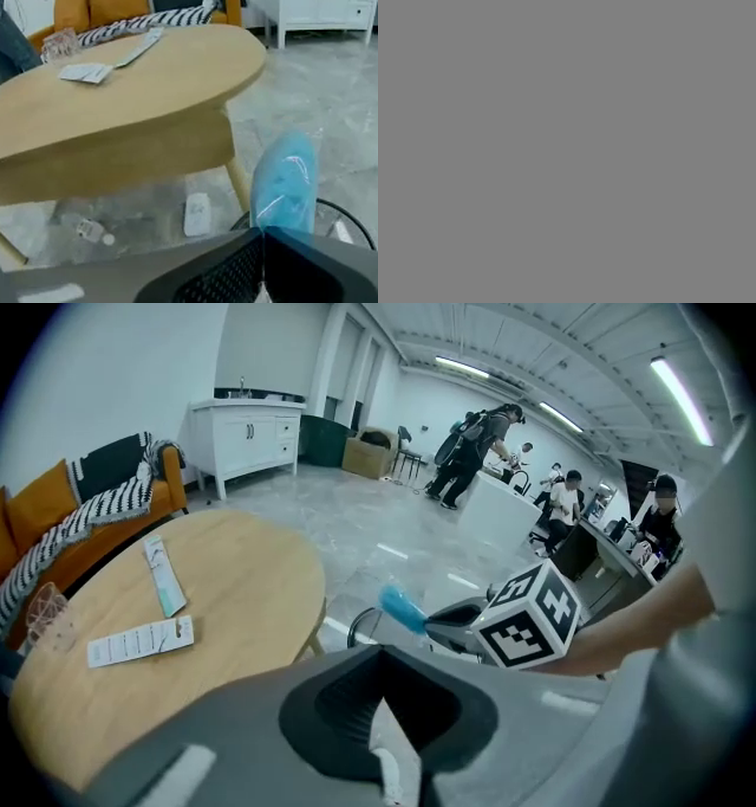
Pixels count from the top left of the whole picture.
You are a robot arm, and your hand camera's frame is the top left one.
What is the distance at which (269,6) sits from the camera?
147.6cm

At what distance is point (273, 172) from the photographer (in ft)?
0.393

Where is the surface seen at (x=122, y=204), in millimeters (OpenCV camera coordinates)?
(-241, 187, 762)

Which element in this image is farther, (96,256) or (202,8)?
(202,8)

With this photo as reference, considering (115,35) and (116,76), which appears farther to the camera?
(115,35)

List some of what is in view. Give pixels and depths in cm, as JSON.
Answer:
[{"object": "blue bag", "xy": [284, 173], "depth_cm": 11.6}]

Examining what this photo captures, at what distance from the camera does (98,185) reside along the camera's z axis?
0.343 metres

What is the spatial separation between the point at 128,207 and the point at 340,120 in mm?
935

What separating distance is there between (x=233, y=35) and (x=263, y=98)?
2.151 ft

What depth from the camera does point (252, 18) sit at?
172.9 centimetres

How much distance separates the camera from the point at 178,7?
163.2cm

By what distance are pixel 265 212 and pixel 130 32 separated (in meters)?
1.543

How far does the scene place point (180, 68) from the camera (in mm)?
331

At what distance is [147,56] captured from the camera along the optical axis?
41.6 cm

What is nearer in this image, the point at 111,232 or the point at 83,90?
the point at 83,90

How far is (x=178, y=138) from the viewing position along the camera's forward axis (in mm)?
280

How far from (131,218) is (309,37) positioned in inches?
82.81

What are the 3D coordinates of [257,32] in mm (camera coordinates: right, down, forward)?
(632, -1244, 1834)
